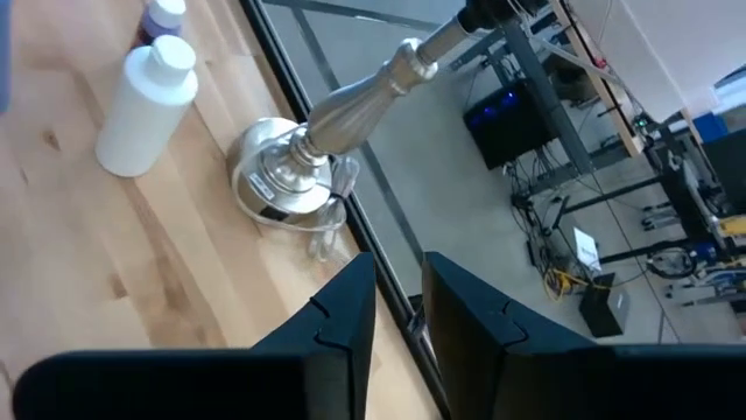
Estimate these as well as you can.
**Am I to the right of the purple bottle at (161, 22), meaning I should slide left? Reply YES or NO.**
YES

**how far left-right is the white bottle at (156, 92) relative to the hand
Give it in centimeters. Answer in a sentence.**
Taken left-right from the claw, the white bottle at (156, 92) is located 16.3 cm left.

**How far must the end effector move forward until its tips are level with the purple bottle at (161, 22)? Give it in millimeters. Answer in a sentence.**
Along where the gripper points, the separation between its tips and the purple bottle at (161, 22) is 291 mm.

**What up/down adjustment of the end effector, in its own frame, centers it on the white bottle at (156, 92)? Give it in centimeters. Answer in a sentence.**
The gripper's vertical error to the white bottle at (156, 92), expressed in its own frame, is 3.8 cm up.

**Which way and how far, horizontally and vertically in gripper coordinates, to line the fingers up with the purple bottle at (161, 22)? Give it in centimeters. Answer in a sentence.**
The sideways and vertical offset from the gripper's axis to the purple bottle at (161, 22) is 20.6 cm left and 9.3 cm up.

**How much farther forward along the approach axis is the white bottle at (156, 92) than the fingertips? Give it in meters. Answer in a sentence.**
Moving straight along its axis, the tool tip reaches the level of the white bottle at (156, 92) after 0.183 m.

